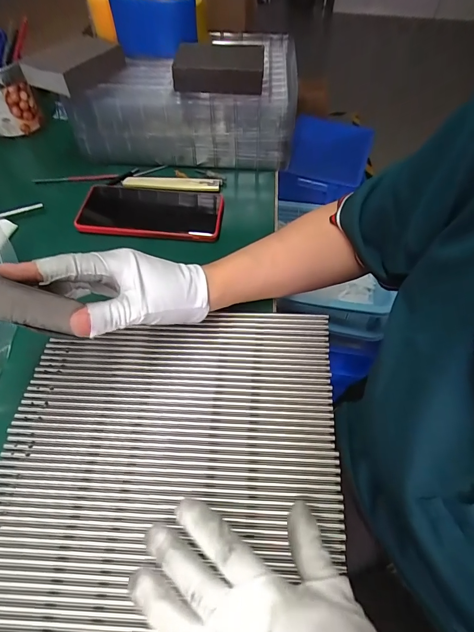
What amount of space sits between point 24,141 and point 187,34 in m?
0.28

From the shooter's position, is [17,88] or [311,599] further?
[17,88]

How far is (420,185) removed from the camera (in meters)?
0.26

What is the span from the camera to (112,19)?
426 mm

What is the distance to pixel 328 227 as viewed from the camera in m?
0.36

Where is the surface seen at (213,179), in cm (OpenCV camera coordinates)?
(-3.0, -17.7, 47.2)

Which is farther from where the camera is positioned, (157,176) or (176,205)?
(176,205)

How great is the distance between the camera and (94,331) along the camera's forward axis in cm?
25.1

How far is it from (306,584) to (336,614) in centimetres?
2.2

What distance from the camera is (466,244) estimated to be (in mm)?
214

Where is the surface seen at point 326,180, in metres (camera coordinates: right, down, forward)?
(0.310, -0.470, 1.265)

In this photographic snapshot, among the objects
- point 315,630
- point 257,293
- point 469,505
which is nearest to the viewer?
point 315,630

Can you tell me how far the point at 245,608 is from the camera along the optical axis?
184 mm

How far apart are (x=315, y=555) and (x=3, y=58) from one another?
25.53 inches

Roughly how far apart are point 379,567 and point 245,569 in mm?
286

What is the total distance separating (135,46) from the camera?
0.46 m

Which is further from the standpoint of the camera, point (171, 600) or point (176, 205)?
point (176, 205)

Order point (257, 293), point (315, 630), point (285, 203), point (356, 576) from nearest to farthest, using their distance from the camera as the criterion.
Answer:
point (315, 630) → point (257, 293) → point (356, 576) → point (285, 203)

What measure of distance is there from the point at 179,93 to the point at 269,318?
0.28 m

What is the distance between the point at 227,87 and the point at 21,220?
28.2cm

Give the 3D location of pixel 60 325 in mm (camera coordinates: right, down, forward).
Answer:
(-117, 6, 241)

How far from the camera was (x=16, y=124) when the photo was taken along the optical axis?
0.50m

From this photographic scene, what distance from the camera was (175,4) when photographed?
40.2 cm
